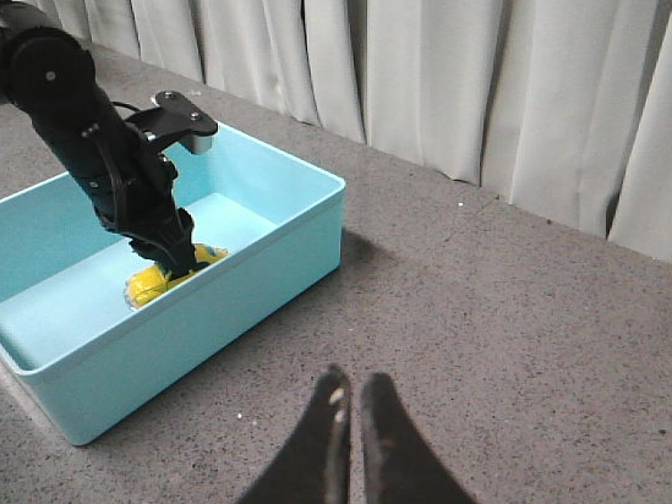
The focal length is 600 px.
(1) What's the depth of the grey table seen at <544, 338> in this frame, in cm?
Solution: About 53.4 centimetres.
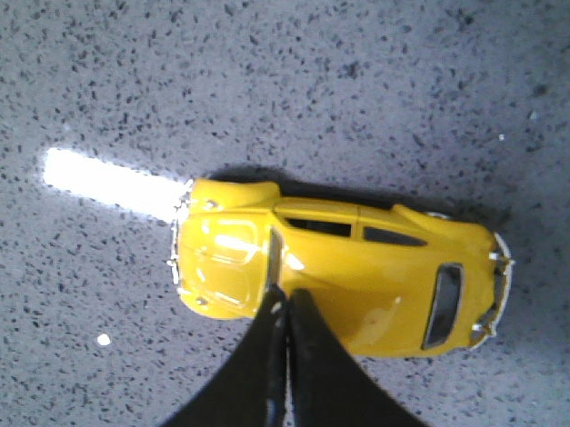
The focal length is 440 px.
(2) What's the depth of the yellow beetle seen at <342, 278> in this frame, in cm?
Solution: About 12.3 centimetres.
